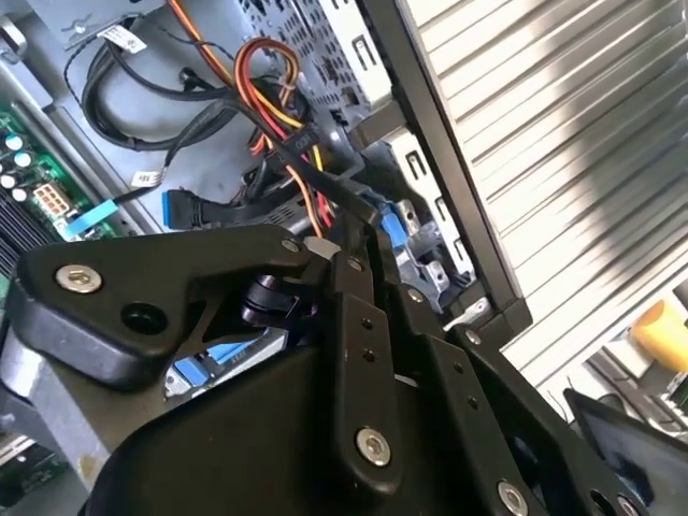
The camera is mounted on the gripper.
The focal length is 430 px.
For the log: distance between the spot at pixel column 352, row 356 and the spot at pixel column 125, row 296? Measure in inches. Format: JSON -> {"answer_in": 1.6}
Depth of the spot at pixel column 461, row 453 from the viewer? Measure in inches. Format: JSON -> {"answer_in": 2.8}
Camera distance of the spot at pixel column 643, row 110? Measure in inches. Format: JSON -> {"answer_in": 16.9}
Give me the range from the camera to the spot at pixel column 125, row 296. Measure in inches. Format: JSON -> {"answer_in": 2.8}
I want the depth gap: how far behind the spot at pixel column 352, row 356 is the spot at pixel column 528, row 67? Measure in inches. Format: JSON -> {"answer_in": 11.5}
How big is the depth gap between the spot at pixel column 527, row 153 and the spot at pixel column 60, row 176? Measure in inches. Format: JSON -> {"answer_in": 5.2}
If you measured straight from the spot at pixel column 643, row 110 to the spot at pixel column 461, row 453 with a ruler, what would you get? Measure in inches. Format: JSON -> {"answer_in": 19.4}
